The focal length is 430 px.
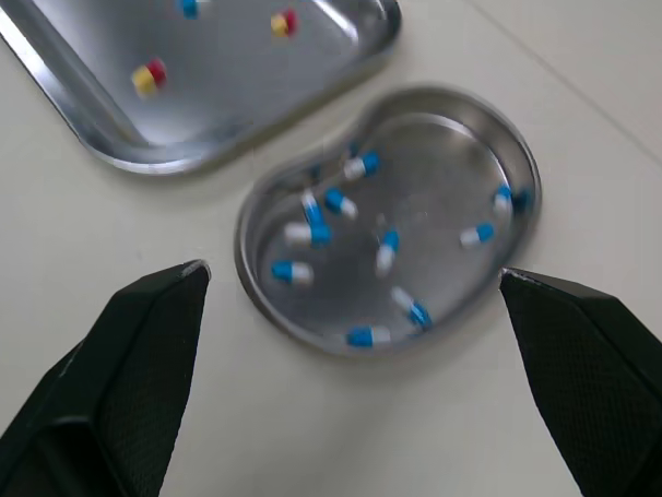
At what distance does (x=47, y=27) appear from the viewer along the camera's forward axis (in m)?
0.261

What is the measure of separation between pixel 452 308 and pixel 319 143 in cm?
12.1

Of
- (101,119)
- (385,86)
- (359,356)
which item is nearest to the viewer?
(359,356)

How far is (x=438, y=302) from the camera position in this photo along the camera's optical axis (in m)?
0.223

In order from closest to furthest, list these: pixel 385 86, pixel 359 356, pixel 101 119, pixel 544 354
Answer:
1. pixel 544 354
2. pixel 359 356
3. pixel 101 119
4. pixel 385 86

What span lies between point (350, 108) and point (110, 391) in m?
0.239

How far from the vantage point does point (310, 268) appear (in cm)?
22.0

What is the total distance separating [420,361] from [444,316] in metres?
0.027

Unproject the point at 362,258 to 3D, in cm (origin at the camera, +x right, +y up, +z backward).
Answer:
(1.6, -0.5, -22.7)

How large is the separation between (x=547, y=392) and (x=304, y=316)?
13.7 centimetres

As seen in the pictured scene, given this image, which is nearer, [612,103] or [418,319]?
[418,319]

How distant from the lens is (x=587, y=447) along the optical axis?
0.071m

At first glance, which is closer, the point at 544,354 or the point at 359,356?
the point at 544,354

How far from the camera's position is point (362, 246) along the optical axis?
0.751 ft

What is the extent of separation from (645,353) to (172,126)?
0.805 ft

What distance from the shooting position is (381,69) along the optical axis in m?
0.281

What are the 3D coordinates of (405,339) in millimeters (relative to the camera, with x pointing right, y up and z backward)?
(36, -44, -206)

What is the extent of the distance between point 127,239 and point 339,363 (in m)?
0.126

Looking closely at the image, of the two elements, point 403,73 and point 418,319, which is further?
point 403,73

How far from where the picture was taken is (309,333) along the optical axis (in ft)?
0.633

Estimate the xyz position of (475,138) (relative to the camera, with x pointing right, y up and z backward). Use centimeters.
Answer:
(8.7, 6.6, -25.7)

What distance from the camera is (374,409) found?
0.639 feet

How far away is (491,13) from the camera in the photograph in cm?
31.7
